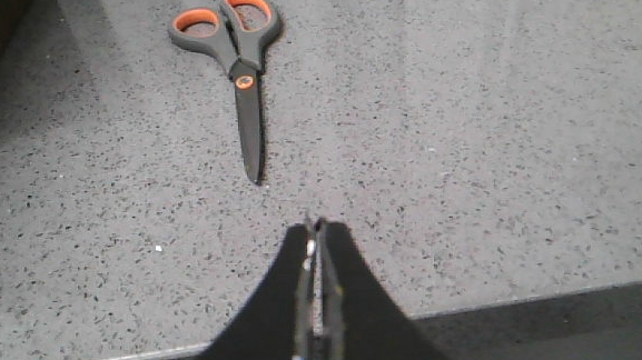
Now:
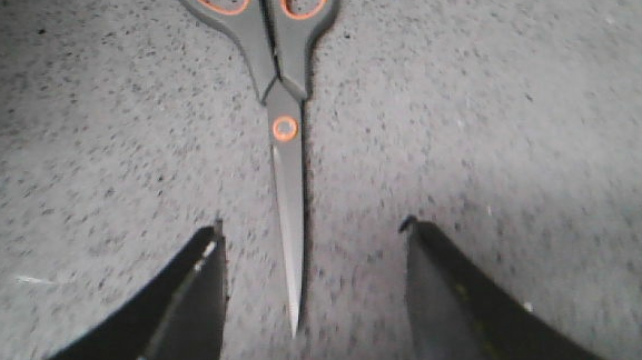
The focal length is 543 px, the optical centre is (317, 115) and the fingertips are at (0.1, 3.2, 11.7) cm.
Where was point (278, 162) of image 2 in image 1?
[241, 99]
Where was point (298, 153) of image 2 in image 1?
[255, 94]
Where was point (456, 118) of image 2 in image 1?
[369, 67]
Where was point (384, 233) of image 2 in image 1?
[321, 129]
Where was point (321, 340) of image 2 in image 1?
[277, 188]
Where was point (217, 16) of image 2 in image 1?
[197, 38]
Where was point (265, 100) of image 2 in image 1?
[231, 74]
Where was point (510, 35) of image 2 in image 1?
[402, 25]
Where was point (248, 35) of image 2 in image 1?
[218, 43]
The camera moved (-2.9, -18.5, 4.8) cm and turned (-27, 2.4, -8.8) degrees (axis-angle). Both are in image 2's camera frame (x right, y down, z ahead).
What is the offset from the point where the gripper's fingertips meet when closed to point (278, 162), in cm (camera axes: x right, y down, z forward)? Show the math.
In image 1: (241, 99)
Lens distortion: small
Corrected for the turn = (241, 99) rotated by (27, -2.4, 8.8) degrees = (230, -199)
Disparity in y = -199 - 162 = -361 px
Pixels from centre = -199 - 115 = -314 px
Depth = (focal length · move down - pixels from centre · move ahead) / disparity = (543 · (-18.5) - (-314) · 4.8) / (-361) = (-10045.5 - (-1507.2)) / (-361) = -8538.3 / (-361) = 23.7 cm
Right of the camera = (x - centre x) · depth / focal length = (278 - 317) · 23.7 / 543 = -1.7 cm
Down from the camera = (y - centre y) · depth / focal length = (162 - 115) · 23.7 / 543 = 2.1 cm
Offset = (right, down, depth) - fingertips = (-1.7, 2.1, 23.7) - (0.1, 3.2, 11.7) = (-1.8, -1.1, 12.0) cm
Would closing now pinch that exact spot? no
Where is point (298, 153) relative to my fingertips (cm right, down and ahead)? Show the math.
In image 1: (255, 94)
Lens distortion: small
Corrected for the turn = (255, 94) rotated by (27, -2.4, 8.8) degrees = (247, -202)
Disparity in y = -202 - 153 = -355 px
Pixels from centre = -202 - 115 = -317 px
Depth = (focal length · move down - pixels from centre · move ahead) / disparity = (543 · (-18.5) - (-317) · 4.8) / (-355) = (-10045.5 - (-1521.6)) / (-355) = -8523.9 / (-355) = 24.0 cm
Right of the camera = (x - centre x) · depth / focal length = (298 - 317) · 24.0 / 543 = -0.8 cm
Down from the camera = (y - centre y) · depth / focal length = (153 - 115) · 24.0 / 543 = 1.7 cm
Offset = (right, down, depth) - fingertips = (-0.8, 1.7, 24.0) - (0.1, 3.2, 11.7) = (-0.9, -1.5, 12.3) cm
Would closing now pinch that exact spot? no
